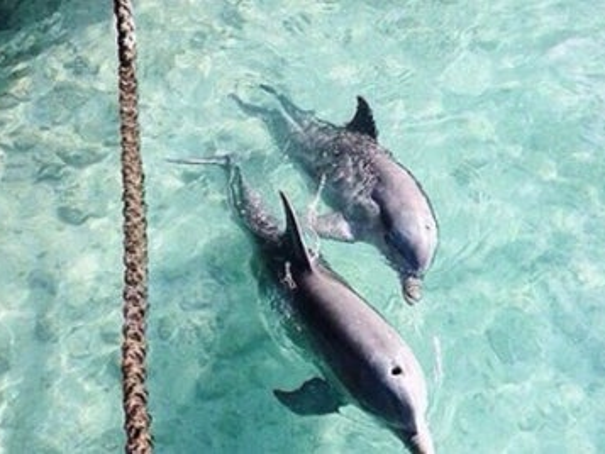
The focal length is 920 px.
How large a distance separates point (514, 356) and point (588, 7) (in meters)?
3.08

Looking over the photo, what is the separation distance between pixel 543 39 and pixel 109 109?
3158mm

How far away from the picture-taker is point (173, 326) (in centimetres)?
545

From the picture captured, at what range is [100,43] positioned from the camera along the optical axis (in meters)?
7.02

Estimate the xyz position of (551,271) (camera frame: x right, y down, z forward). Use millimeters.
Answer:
(1480, 268, 5373)

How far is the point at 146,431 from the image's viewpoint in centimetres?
294

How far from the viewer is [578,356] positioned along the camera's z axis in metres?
5.04

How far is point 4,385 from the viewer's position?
5.41 metres

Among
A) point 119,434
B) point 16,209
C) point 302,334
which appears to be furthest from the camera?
point 16,209

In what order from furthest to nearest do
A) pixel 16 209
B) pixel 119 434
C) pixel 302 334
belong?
pixel 16 209 → pixel 119 434 → pixel 302 334

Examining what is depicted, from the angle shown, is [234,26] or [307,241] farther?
[234,26]

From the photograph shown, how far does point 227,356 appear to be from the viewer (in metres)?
5.23

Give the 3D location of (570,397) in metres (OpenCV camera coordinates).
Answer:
(1.45, 0.92, 4.89)

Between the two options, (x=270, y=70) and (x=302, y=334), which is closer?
(x=302, y=334)

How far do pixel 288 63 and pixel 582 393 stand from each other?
10.5 feet

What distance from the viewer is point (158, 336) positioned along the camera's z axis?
5.44 metres

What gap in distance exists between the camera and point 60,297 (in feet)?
18.7

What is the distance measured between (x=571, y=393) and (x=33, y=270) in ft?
10.9

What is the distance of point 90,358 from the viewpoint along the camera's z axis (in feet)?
17.8

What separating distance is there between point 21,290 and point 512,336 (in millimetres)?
2984

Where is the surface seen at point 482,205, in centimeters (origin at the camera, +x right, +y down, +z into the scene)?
(112, -13, 569)

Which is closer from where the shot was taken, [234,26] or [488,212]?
[488,212]

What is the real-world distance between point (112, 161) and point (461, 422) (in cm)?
296
